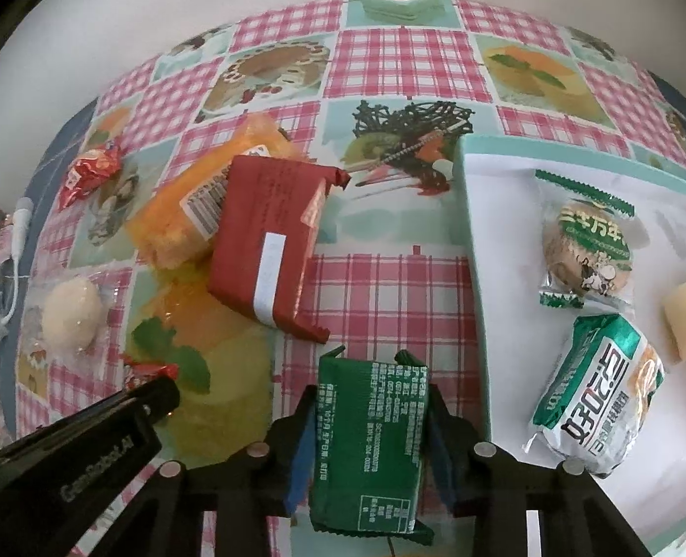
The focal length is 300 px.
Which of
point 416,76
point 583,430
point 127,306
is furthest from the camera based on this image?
point 416,76

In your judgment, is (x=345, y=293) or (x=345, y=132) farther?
(x=345, y=132)

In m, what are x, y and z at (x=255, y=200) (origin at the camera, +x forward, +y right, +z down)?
(0.115, -0.035, -0.032)

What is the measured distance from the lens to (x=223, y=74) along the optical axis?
237 mm

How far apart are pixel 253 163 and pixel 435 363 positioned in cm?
11.5

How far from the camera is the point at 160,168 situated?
0.205m

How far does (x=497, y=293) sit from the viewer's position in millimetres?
126

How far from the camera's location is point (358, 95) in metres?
0.188

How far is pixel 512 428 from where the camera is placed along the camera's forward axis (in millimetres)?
105

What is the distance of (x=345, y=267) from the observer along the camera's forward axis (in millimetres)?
146

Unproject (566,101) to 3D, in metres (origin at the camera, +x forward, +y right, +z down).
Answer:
(0.166, 0.176, -0.154)

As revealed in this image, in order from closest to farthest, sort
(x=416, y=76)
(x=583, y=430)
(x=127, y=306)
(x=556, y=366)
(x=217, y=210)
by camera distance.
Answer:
(x=583, y=430)
(x=556, y=366)
(x=217, y=210)
(x=127, y=306)
(x=416, y=76)

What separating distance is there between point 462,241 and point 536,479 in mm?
113

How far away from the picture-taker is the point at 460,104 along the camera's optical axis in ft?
0.568

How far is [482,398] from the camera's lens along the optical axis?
0.104 metres

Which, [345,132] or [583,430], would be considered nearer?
[583,430]

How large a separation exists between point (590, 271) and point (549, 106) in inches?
6.10

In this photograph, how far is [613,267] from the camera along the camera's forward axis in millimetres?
100

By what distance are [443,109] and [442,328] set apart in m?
0.146

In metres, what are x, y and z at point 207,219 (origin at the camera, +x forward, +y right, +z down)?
(0.134, -0.065, -0.029)

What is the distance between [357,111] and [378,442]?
192 mm

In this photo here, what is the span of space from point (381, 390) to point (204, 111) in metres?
0.263

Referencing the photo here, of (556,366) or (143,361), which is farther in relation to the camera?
(143,361)
